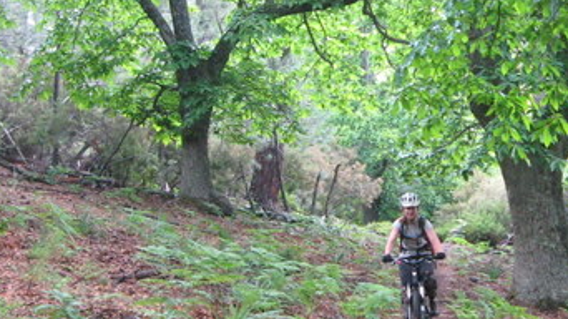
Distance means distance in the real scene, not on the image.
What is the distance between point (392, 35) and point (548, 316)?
7.64 metres

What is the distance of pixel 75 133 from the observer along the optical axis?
21.0 metres

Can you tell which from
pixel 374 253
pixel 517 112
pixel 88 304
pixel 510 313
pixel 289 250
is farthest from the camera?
pixel 374 253

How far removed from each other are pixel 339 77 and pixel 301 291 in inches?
388

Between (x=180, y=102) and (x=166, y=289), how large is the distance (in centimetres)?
934

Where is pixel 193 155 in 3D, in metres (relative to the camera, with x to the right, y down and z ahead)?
(-1.97, -0.08, 18.92)

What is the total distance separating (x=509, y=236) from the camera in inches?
946

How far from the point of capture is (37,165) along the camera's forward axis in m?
19.4

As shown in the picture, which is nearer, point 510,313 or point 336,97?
point 510,313

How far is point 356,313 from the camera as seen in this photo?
1040 cm

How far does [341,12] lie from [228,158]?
701cm

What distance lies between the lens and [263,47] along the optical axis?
62.8ft

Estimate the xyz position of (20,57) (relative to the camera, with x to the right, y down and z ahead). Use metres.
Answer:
(-6.41, -2.52, 21.77)

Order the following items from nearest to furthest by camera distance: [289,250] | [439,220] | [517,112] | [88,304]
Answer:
[88,304], [517,112], [289,250], [439,220]

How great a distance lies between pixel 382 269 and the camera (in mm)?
15018

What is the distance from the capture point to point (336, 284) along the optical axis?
1118 cm

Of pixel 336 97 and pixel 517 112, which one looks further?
pixel 336 97

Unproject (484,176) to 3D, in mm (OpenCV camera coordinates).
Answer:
(6824, 588, 26937)

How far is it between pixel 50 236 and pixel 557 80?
6.55 metres

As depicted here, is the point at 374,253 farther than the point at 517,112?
Yes

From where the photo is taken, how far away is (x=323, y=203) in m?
27.4

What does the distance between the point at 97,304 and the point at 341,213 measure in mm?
19809

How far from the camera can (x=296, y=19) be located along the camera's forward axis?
18.4 m
